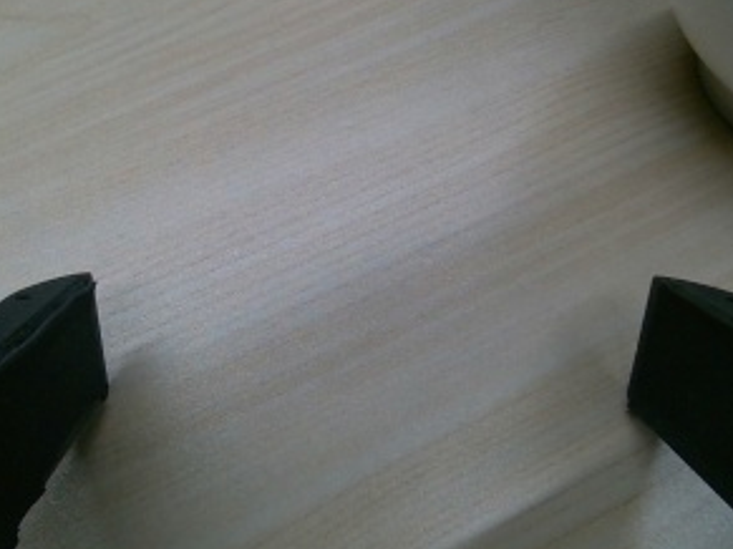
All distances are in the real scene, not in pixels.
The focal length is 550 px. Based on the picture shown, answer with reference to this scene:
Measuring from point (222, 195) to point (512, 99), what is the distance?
7.1 centimetres

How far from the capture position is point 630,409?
3.98 inches

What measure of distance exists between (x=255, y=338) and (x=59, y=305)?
0.04 meters

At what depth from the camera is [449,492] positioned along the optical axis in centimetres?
9.3

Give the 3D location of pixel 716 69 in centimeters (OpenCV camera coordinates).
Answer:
(6.6, -3.9, 10.8)

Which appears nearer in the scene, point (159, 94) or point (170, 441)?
point (170, 441)

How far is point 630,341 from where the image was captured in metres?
0.11

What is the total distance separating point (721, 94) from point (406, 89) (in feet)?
0.22

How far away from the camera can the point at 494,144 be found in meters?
0.12

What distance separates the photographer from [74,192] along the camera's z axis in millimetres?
111

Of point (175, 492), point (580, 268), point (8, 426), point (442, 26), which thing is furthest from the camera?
point (442, 26)

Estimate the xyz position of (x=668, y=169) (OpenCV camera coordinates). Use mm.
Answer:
(66, -23, 125)

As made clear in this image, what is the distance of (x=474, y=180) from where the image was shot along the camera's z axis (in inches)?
4.71

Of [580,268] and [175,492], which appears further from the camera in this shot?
[580,268]

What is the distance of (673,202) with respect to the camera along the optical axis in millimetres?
121

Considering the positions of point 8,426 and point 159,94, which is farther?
point 159,94

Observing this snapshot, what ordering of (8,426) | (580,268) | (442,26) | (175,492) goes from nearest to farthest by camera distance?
(8,426)
(175,492)
(580,268)
(442,26)

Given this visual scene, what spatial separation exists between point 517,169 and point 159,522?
0.10 meters

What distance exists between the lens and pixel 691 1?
104mm

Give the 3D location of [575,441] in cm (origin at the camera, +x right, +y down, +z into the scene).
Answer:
(3.6, 2.9, 9.8)

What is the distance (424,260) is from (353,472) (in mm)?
43

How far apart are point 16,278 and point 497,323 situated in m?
0.09

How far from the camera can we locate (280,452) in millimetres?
93
